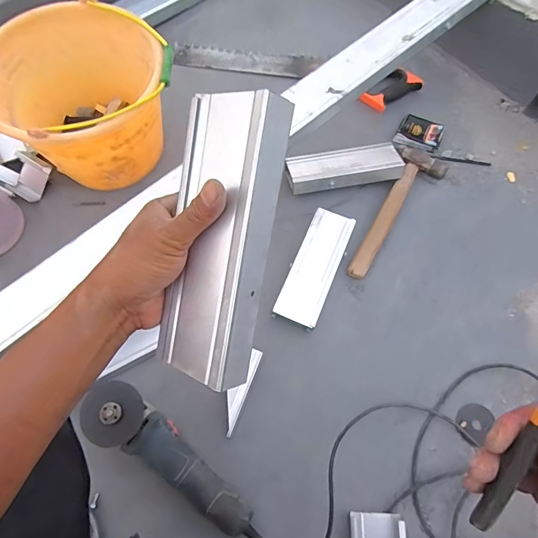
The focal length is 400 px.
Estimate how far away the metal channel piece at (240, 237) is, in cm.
30.8
